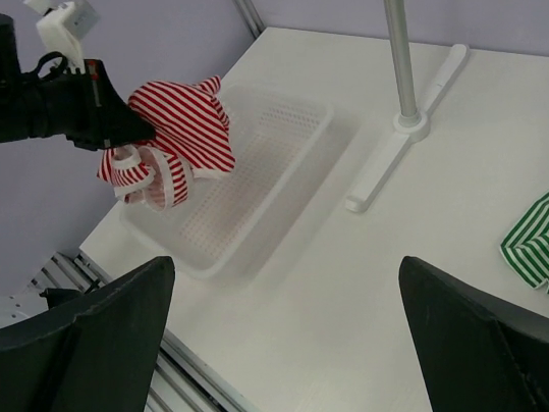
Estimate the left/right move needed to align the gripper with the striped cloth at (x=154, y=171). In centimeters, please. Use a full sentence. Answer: Measured sideways from the fingers, the position of the striped cloth at (x=154, y=171) is 17.0 cm to the left.
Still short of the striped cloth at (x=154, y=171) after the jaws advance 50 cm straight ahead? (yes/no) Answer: no
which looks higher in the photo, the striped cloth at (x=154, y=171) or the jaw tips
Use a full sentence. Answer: In the photo, the striped cloth at (x=154, y=171) appears higher than the jaw tips.
